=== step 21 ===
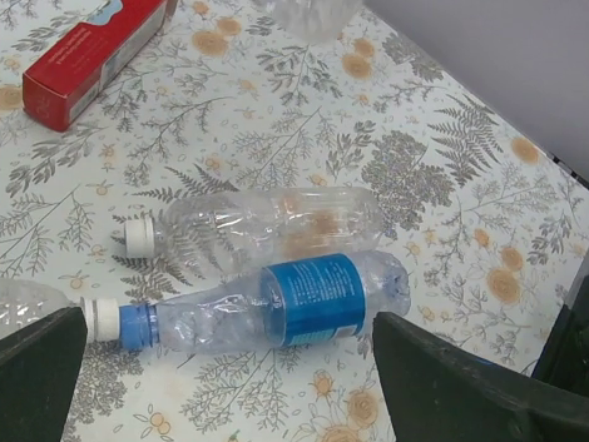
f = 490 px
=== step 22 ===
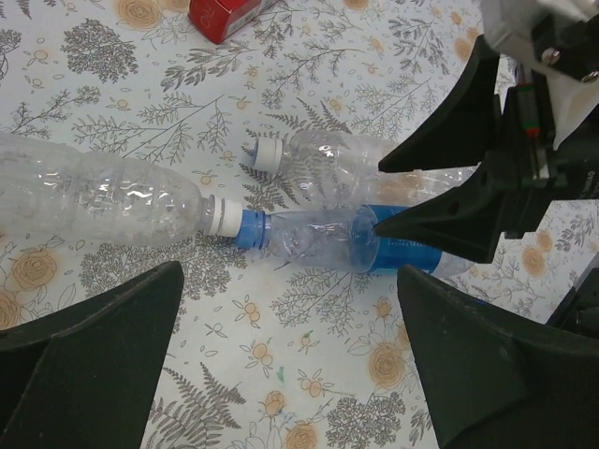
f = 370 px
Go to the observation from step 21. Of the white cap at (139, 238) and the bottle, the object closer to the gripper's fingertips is the white cap.
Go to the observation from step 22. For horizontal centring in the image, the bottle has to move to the right.
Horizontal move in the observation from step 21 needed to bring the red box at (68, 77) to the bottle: right.
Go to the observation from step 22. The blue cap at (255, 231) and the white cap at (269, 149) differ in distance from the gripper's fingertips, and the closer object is the blue cap.
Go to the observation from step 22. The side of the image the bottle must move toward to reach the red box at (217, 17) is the right.
